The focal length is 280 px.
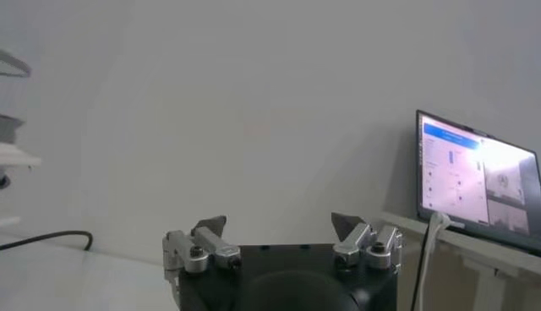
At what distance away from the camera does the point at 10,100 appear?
511 mm

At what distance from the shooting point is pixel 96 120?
0.55m

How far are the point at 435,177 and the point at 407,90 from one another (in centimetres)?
23.4

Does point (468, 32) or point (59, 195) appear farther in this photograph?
point (468, 32)

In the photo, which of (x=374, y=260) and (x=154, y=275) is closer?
(x=374, y=260)

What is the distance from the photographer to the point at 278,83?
0.63m

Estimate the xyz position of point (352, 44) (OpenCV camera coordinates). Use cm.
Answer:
(18.9, -27.6, 67.3)

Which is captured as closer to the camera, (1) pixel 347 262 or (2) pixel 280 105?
(1) pixel 347 262

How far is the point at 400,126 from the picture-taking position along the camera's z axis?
2.319 feet

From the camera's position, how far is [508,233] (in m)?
0.65

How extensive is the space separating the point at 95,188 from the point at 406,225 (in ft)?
2.03

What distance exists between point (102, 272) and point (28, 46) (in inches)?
16.94

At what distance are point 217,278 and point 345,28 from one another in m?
0.68

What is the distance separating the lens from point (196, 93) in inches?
23.06

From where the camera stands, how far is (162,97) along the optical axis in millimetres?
570

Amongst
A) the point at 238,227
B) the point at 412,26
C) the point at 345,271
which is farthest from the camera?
the point at 412,26

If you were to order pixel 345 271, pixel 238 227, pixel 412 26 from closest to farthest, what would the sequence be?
pixel 345 271, pixel 238 227, pixel 412 26

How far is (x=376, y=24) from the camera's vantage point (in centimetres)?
68.7

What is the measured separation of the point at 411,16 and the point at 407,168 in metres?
0.39

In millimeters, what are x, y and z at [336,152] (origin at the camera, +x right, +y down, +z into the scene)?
(148, -15, 665)

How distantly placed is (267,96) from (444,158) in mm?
434

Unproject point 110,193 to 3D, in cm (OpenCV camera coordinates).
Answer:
(-32.7, 7.0, 55.7)

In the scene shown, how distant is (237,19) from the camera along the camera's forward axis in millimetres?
603
